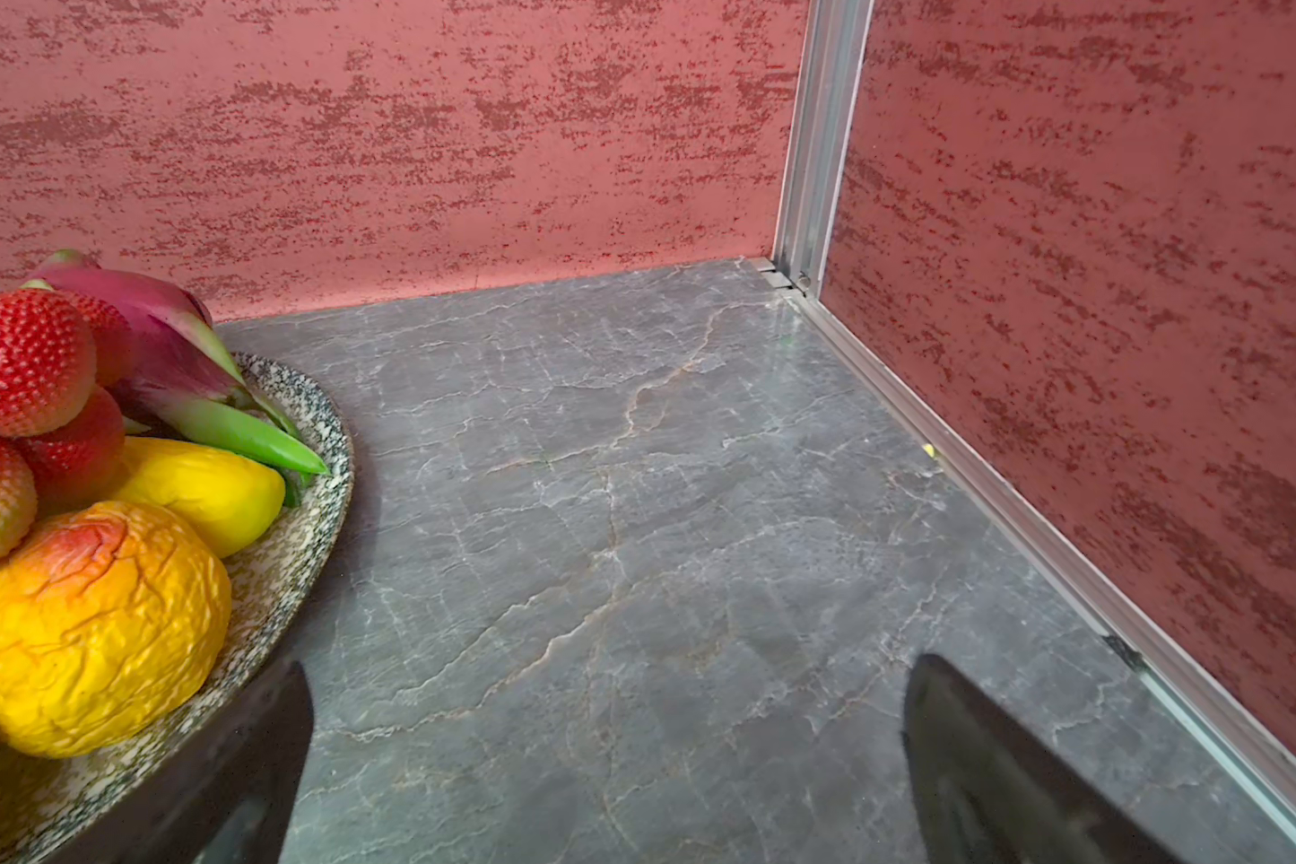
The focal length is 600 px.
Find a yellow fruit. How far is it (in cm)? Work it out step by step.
Location: (101, 612)
Endpoints: (32, 532), (152, 720)
Apparent size = √((152 − 32)² + (720 − 532)²) = 223 px
Actual size ≈ 6.3 cm
Depth = focal length × actual size / apparent size = 600 × 6.3 / 223 = 17.0 cm
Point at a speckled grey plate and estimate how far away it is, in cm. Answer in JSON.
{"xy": [54, 799], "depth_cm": 17.7}
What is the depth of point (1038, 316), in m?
0.33
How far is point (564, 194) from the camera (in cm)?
47.1
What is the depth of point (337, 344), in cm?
40.1
